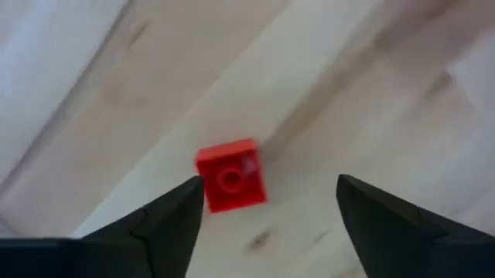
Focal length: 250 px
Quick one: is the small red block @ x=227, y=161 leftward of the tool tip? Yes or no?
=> Yes
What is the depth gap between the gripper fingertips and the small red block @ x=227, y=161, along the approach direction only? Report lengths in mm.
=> 23 millimetres
